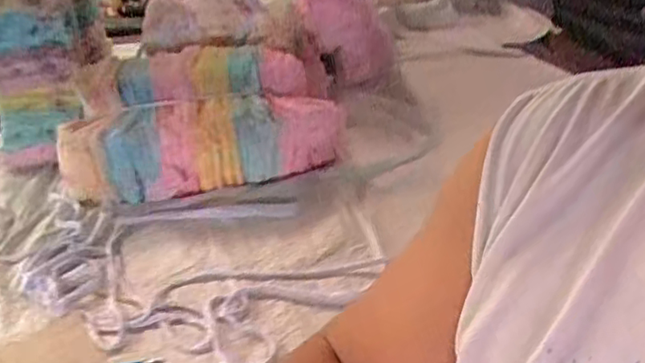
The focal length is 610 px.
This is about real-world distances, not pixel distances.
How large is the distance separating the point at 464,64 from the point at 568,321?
1.154 m

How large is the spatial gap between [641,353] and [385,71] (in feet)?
3.803

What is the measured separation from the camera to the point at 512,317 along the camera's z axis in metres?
0.288

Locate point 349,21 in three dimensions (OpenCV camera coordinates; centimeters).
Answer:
(5.6, -33.5, 128.1)

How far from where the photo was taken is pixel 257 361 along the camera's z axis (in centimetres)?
66.6

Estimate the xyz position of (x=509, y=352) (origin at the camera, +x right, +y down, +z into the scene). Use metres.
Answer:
(0.087, 0.079, 0.285)

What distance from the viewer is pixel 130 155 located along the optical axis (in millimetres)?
919

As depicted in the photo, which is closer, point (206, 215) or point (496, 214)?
point (496, 214)

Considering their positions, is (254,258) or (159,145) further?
(159,145)

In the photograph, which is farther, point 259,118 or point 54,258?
point 259,118

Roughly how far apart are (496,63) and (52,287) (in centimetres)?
102.0

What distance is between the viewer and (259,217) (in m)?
0.901

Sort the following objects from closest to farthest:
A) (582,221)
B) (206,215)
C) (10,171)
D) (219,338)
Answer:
(582,221)
(219,338)
(206,215)
(10,171)

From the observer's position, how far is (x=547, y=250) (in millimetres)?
287

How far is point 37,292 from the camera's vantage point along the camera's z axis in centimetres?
79.4

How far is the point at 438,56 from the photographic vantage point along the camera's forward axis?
4.495 feet

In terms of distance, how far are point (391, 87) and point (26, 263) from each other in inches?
31.20

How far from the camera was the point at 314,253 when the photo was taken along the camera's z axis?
0.815m

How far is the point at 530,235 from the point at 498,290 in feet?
0.102

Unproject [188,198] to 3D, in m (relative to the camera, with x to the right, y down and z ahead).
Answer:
(-0.204, 0.026, 0.932)

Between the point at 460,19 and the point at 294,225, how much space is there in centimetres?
84.4

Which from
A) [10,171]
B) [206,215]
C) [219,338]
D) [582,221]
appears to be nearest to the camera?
[582,221]

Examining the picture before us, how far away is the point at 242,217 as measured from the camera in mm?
906
